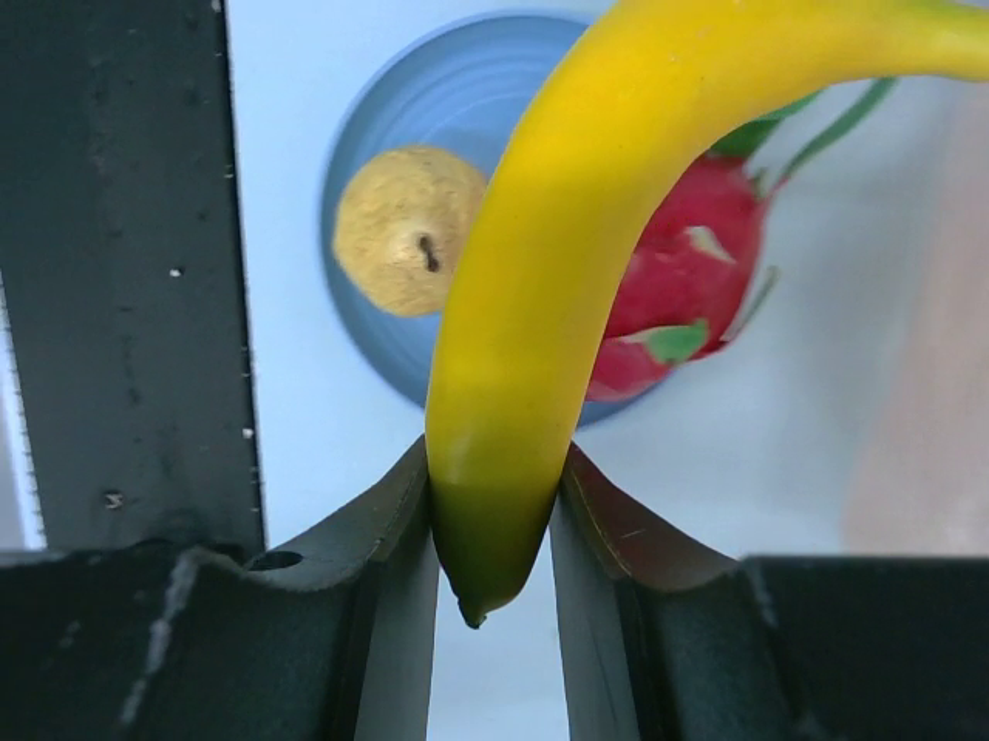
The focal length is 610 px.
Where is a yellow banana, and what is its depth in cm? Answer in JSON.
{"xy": [564, 232], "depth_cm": 9.6}
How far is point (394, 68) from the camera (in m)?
0.275
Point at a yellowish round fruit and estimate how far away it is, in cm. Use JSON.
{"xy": [405, 230], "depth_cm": 22.2}
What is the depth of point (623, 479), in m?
0.335
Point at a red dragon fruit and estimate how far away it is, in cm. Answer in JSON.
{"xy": [688, 270], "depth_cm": 21.6}
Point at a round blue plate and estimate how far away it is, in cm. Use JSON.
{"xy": [359, 136], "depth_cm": 28.4}
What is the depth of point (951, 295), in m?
0.318
